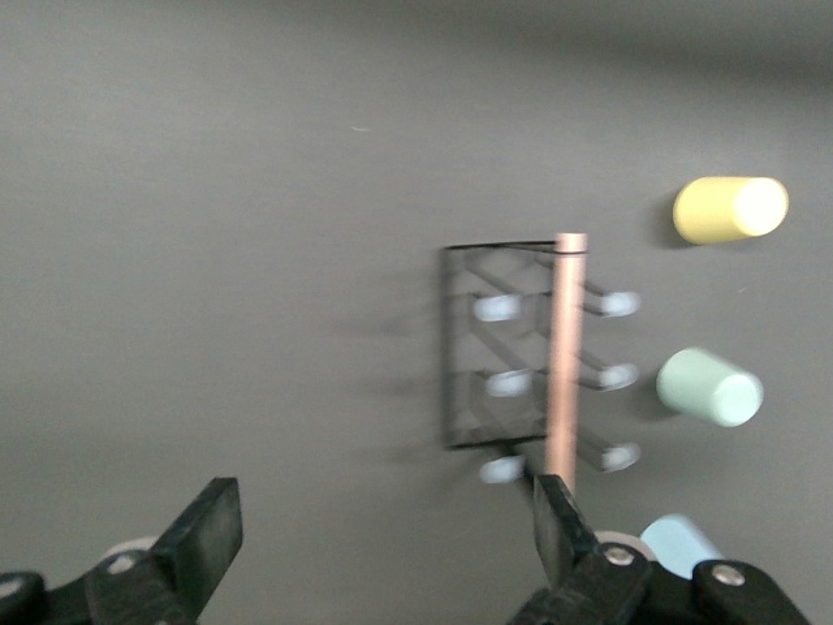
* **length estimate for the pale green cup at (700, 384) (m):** 0.115
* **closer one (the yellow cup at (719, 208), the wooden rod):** wooden rod
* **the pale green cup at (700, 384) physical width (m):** 0.068
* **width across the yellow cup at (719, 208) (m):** 0.065
